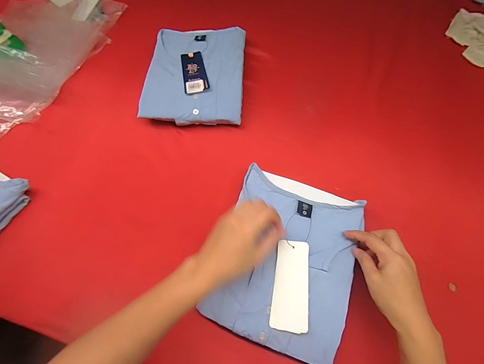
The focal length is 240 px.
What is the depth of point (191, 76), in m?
0.515
